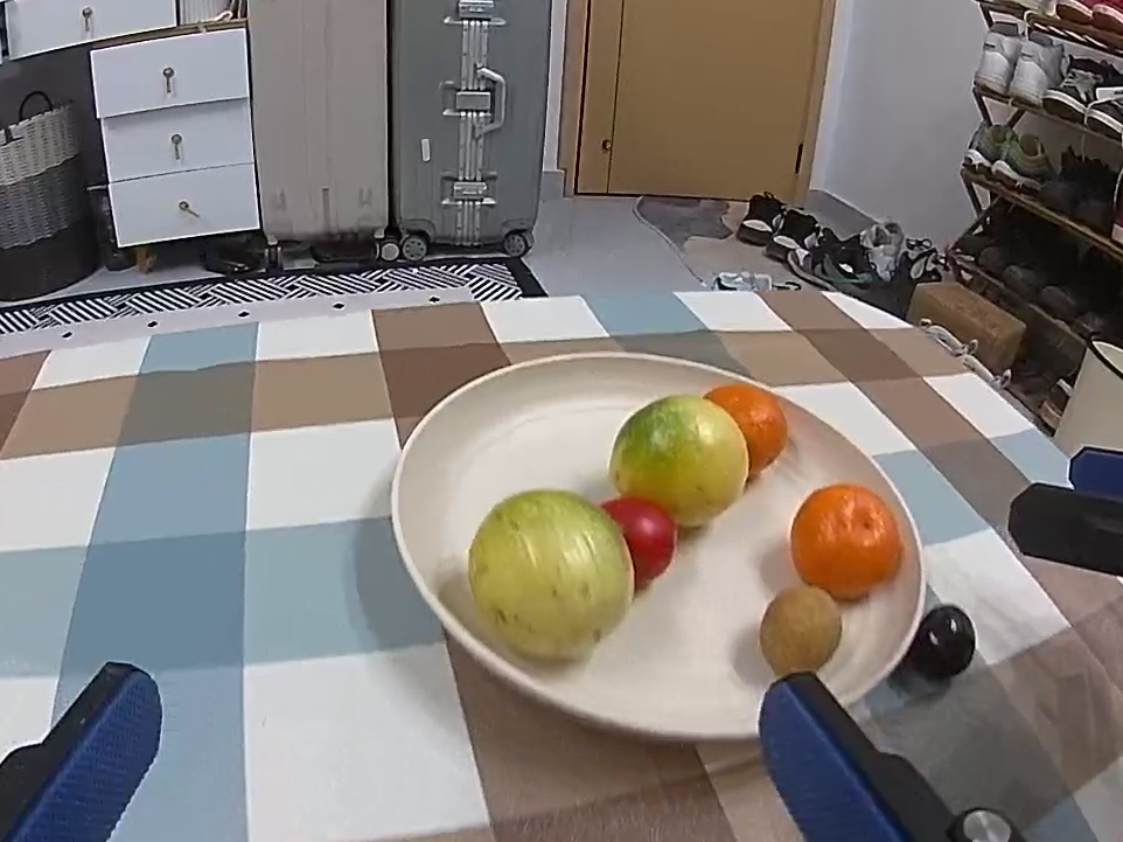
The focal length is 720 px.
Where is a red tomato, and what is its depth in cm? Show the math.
Position in the image: (649, 534)
Endpoints: (631, 498), (662, 572)
Size in the image = sqrt((662 - 631)^2 + (572 - 498)^2) = 80 px
Actual size ≈ 2.7 cm
Distance from the camera = focal length * actual size / size in the image = 720 * 2.7 / 80 = 24.3 cm
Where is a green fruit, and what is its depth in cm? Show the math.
Position in the image: (551, 565)
Endpoints: (489, 512), (608, 631)
Size in the image = sqrt((608 - 489)^2 + (631 - 512)^2) = 168 px
Actual size ≈ 4.8 cm
Distance from the camera = focal length * actual size / size in the image = 720 * 4.8 / 168 = 20.6 cm
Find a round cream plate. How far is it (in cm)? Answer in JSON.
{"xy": [682, 670], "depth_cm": 21.7}
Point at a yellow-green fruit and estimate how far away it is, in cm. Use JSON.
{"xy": [682, 454], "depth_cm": 23.9}
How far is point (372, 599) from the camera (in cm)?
24.4
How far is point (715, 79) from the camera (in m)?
2.07
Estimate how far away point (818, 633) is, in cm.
19.8
